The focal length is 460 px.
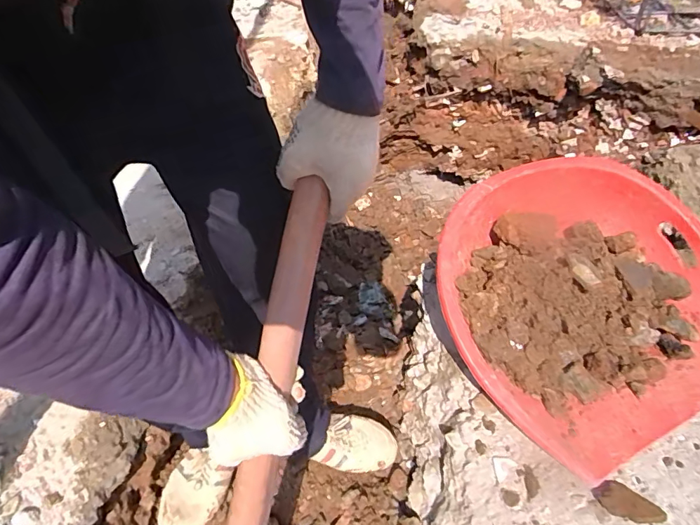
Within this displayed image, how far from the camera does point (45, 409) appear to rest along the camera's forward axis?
720 mm

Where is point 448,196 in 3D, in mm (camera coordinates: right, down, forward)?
(530, -350, 2387)

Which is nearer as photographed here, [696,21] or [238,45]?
[238,45]

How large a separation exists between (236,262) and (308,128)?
20.9 centimetres

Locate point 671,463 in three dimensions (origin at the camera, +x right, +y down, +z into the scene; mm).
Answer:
(405, 254, 537)

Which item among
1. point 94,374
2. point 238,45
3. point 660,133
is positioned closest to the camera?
point 94,374

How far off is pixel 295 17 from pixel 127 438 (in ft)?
5.704

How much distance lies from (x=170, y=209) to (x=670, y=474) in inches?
40.69

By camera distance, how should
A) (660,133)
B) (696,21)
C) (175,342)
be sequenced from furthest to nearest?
(696,21) → (660,133) → (175,342)

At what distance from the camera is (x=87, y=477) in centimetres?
66.8

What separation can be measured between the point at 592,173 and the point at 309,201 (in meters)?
0.570

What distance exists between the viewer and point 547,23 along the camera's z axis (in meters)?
1.917

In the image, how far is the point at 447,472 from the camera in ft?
2.022

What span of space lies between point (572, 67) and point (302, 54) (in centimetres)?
106.9

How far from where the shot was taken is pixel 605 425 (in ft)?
1.816

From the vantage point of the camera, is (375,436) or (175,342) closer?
(175,342)

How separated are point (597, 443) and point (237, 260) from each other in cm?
48.5

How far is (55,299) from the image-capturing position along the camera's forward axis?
263 millimetres

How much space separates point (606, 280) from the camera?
0.615 meters

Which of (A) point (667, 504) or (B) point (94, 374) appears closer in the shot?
(B) point (94, 374)

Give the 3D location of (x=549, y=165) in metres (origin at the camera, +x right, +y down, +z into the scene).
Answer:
(0.316, -0.153, 0.693)

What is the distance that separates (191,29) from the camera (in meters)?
0.428

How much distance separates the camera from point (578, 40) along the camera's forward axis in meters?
1.752
